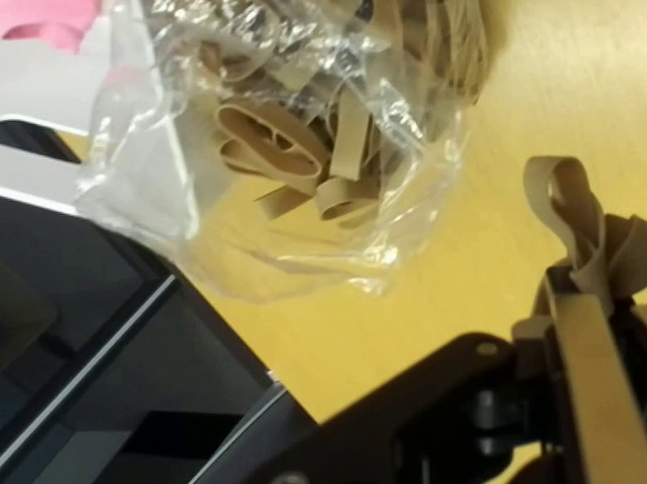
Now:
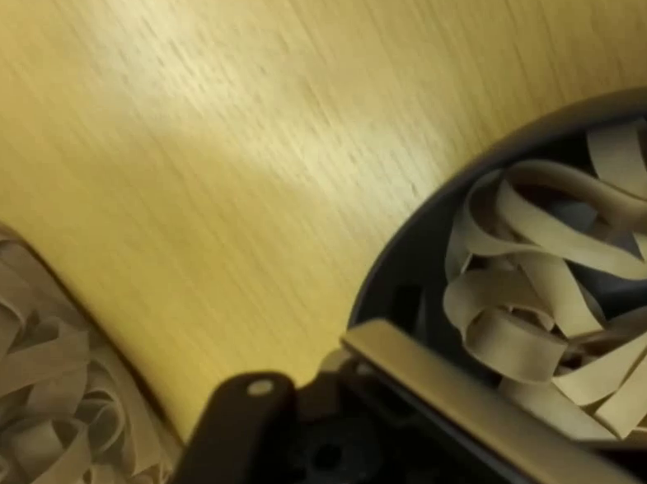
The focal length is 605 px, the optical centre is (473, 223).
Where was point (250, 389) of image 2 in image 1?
on the gripper
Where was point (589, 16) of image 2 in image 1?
out of view
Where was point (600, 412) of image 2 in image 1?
out of view
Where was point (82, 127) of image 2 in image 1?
out of view
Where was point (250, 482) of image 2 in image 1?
on the gripper
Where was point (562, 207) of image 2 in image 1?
out of view
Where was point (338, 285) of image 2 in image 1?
out of view
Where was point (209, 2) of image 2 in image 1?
out of view
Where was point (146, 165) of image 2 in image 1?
out of view
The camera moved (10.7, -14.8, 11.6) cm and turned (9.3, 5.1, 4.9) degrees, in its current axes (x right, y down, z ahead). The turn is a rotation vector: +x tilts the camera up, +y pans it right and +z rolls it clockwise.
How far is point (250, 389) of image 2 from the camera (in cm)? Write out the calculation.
Same point in image 1: it moves with the camera, so can't triangulate
Depth ≈ 10.2 cm
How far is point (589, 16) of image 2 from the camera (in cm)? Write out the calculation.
Same point in image 1: out of view, so can't triangulate
Depth ≈ 16.7 cm
